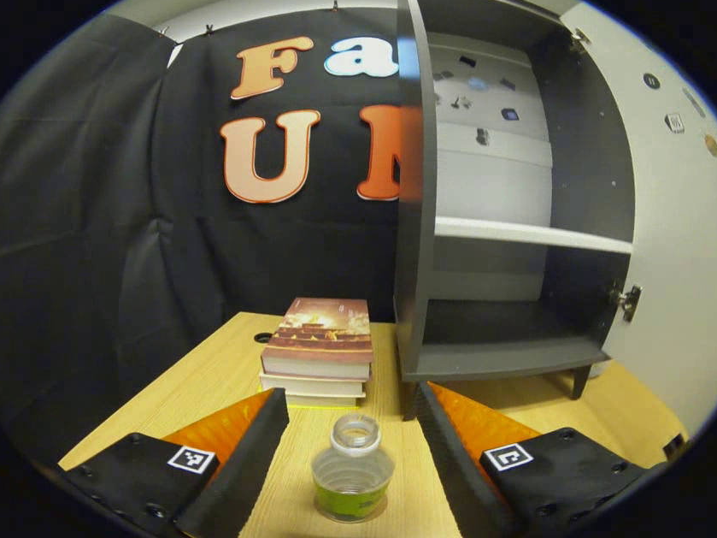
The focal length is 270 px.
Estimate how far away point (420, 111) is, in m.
0.247
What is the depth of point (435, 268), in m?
0.565
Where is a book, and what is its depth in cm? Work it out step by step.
Location: (319, 344)
Edges: (273, 335), (371, 340)
Apparent span = √((371 − 273)² + (340 − 335)²) = 98 px
Physical span ≈ 16.6 cm
Depth = focal length × physical span / apparent span = 270 × 16.6 / 98 = 45.7 cm
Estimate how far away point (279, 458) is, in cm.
29.7
